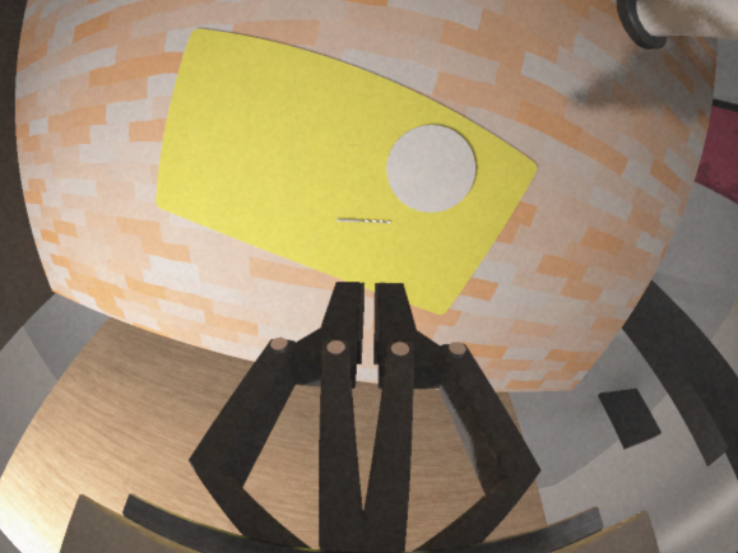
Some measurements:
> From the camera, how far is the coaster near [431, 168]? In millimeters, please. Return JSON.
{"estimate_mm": 278}
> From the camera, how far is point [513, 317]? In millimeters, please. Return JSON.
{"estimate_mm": 391}
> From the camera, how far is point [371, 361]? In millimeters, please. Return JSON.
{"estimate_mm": 441}
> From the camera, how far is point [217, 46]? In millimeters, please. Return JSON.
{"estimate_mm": 206}
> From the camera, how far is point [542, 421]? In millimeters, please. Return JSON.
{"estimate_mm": 2074}
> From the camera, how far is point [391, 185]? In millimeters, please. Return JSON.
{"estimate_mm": 289}
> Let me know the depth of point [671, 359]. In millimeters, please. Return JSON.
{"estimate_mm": 573}
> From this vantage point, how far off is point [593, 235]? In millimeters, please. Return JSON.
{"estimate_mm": 315}
